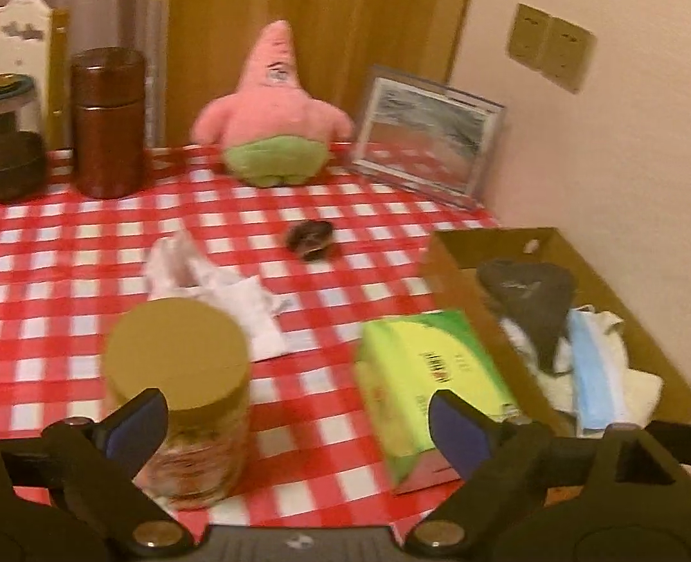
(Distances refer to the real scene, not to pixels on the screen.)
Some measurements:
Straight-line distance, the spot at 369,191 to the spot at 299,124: sixteen centimetres.
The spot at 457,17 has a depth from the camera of seventy-five centimetres.
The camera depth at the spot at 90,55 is fifty-two centimetres.
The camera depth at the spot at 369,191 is seventy-four centimetres.
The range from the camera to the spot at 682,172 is forty-three centimetres.
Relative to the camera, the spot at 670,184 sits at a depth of forty-five centimetres.
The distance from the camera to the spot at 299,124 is sixty-four centimetres.
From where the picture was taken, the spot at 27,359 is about thirty-eight centimetres away.
